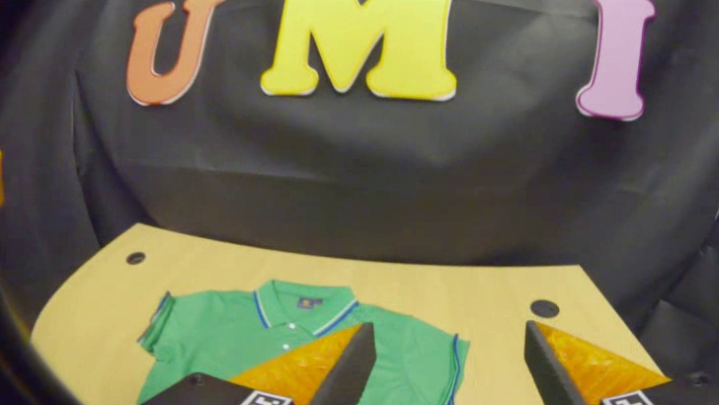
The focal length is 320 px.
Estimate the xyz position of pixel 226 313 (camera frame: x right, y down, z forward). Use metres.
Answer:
(-0.237, 0.207, 0.478)

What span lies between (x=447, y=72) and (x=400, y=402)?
554mm

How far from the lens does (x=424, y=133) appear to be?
20.37 inches

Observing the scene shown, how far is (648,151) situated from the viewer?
0.425m

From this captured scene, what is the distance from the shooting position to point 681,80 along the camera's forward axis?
338mm

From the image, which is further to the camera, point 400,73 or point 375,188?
point 375,188

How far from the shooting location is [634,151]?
0.435 metres

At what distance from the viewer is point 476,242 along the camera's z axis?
597 mm

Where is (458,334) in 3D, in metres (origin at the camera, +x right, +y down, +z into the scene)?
(0.139, 0.232, 0.433)

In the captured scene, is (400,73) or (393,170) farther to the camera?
(393,170)

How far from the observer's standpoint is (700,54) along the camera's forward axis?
293 mm

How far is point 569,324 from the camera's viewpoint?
405mm

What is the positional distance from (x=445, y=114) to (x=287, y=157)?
30.0 centimetres

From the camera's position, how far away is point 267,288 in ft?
1.758

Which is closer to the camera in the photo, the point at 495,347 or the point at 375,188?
the point at 495,347

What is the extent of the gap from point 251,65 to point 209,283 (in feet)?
1.526

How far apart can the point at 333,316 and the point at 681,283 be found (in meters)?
0.869

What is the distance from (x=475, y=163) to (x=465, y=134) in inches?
2.39

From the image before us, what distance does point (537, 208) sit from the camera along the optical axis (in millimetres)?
537

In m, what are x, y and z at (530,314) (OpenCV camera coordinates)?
(0.273, 0.221, 0.446)

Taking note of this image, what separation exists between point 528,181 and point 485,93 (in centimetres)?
20.0
